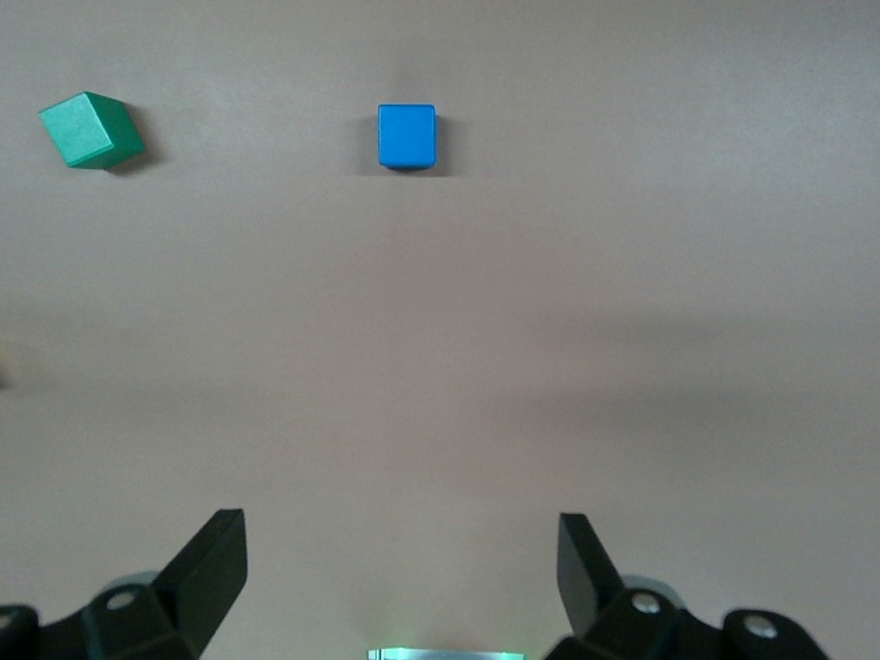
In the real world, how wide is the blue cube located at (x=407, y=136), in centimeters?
around 5.1cm
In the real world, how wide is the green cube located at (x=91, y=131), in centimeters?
around 6.9cm
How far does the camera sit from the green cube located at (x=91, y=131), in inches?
around 18.0in
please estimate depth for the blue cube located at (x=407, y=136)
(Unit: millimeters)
around 454mm
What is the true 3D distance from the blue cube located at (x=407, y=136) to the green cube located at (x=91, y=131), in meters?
around 0.275m
